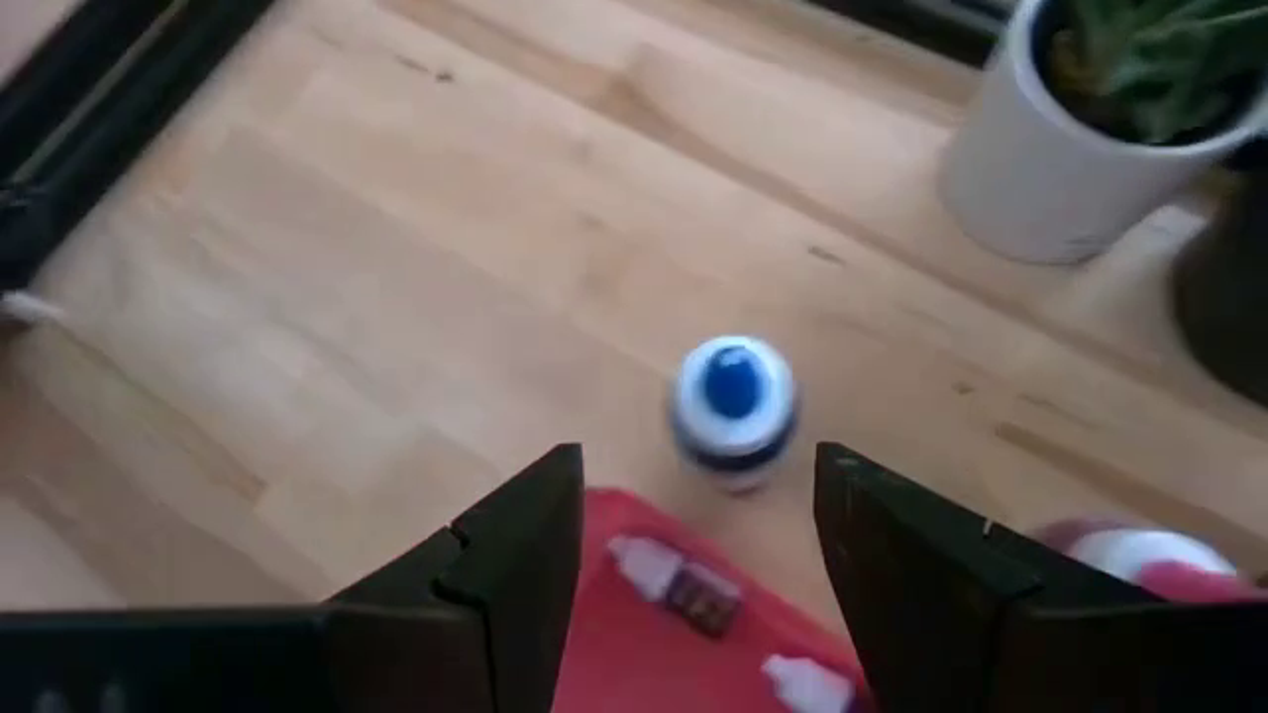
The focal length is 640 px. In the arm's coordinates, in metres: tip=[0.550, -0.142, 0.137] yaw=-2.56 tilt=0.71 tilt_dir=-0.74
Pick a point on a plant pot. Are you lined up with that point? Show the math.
Plant pot: at (1051, 187)
Where the gripper would land if lowered vertically: (752, 523)
Gap right in the image ≈ 0.102 m
Gap up in the image ≈ 0.099 m
Image right, in the arm's axes = (cos(yaw), sin(yaw)) = (cos(-2.56), sin(-2.56)) = (-0.836, -0.549)
Image up, in the arm's axes = (-sin(yaw), cos(yaw)) = (0.549, -0.836)
Move = gap right × image right + gap up × image up = 0.102 × (-0.836, -0.549) + 0.099 × (0.549, -0.836) = (-0.031, -0.139) m
New position = tip + move = (0.550, -0.142) + (-0.031, -0.139) = (0.519, -0.281) m
Length of the move = √((-0.031)² + (-0.139)²) = 0.142 m
Lined up (within 0.02 m)? 0.142 ≥ 0.02, so no
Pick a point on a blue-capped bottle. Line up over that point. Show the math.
Blue-capped bottle: at (734, 408)
Where the gripper would land if lowered vertically: (752, 523)
Gap right in the image ≈ 0.002 m
Gap up in the image ≈ 0.019 m
Image right, in the arm's axes = (cos(yaw), sin(yaw)) = (cos(-2.56), sin(-2.56)) = (-0.836, -0.549)
Image up, in the arm's axes = (-sin(yaw), cos(yaw)) = (0.549, -0.836)
Move = gap right × image right + gap up × image up = 0.002 × (-0.836, -0.549) + 0.019 × (0.549, -0.836) = (0.009, -0.017) m
New position = tip + move = (0.550, -0.142) + (0.009, -0.017) = (0.559, -0.159) m
Length of the move = √(0.009² + (-0.017)²) = 0.019 m
Lined up before moving (within 0.02 m)? 0.019 < 0.02, so yes
